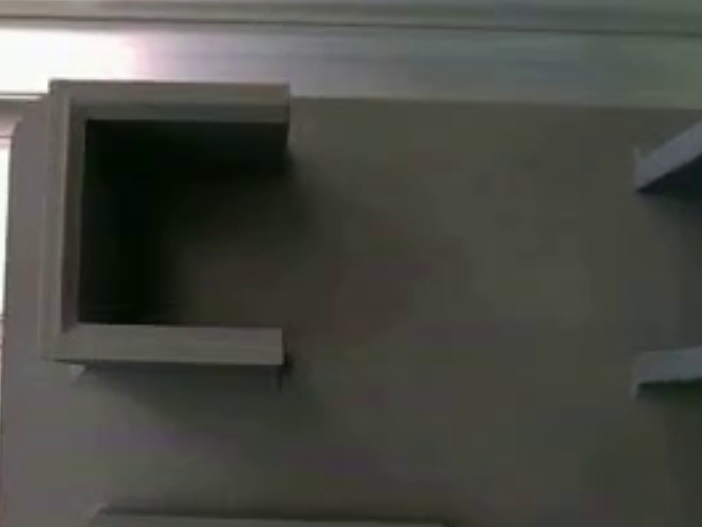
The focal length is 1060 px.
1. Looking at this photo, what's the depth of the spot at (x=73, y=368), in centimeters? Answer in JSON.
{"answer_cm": 17.7}
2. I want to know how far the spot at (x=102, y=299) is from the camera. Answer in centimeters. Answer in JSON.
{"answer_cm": 15.5}
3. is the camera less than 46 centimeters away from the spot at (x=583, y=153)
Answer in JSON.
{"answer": true}
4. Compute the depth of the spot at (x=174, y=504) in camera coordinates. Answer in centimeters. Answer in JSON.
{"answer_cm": 17.5}
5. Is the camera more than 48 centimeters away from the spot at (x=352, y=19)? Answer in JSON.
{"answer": false}
